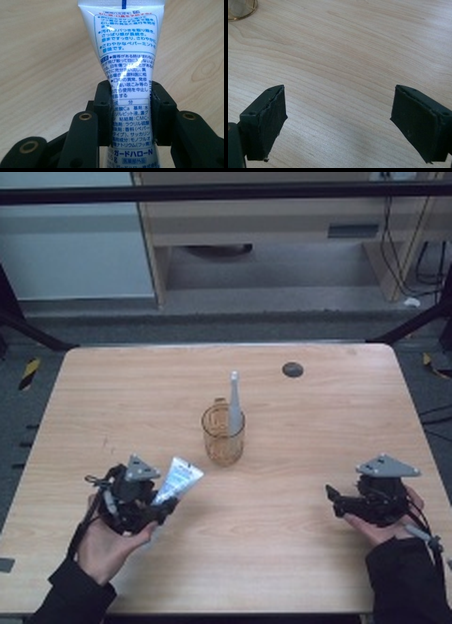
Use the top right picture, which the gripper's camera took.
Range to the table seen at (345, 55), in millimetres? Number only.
189

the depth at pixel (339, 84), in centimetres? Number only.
16.5

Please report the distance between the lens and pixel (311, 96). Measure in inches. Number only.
6.0

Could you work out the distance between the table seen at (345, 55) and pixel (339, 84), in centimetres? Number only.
4.3

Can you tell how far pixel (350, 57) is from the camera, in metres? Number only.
0.188

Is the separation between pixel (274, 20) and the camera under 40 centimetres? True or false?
True.

